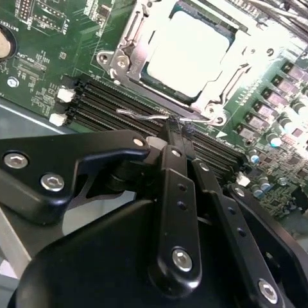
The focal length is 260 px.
### Is pixel 100,159 further away from the camera than the cpu cover at 227,76? Answer yes or no.
no

### Measure pixel 143,188 to the cpu cover at 227,76, straight line. Measure in millimetres. No need to be exact.
Around 101 mm, point to point.

### please estimate depth for pixel 89,91
Measure in millimetres. No need to be exact.
182 mm.

### Camera-to-pixel 194,59 range? Measure in millimetres. No need to be exact.
Roughly 160 mm.

### Under 250 mm from the camera, pixel 116,107? Answer yes or no.
yes

### Check: pixel 143,188 nearer than 80 mm to camera? Answer yes or no.
no

